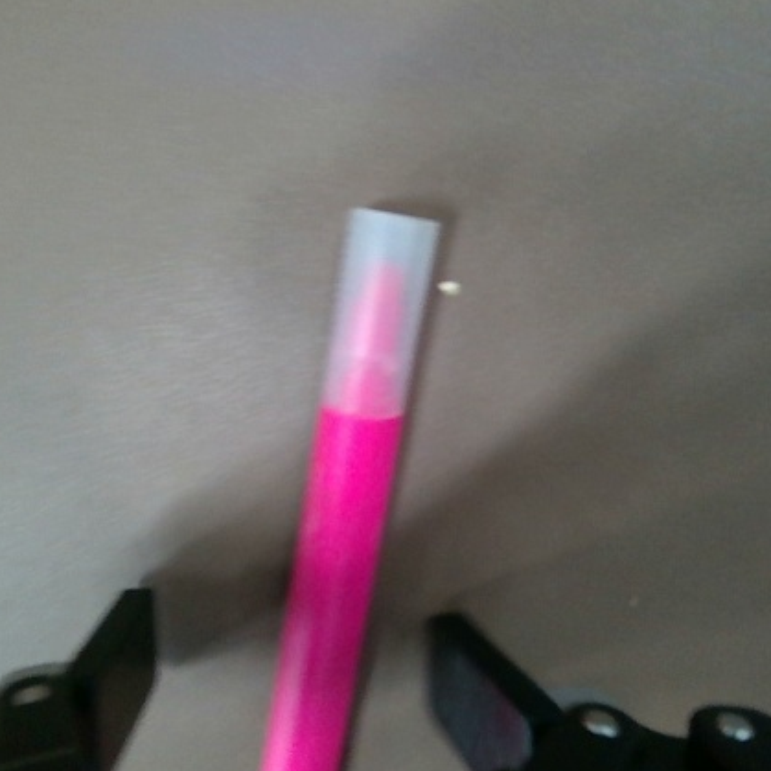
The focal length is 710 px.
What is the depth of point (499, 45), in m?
0.126
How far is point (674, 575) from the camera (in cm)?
13.5
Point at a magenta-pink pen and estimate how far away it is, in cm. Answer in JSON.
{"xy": [387, 267], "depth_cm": 13.4}
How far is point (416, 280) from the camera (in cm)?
13.4
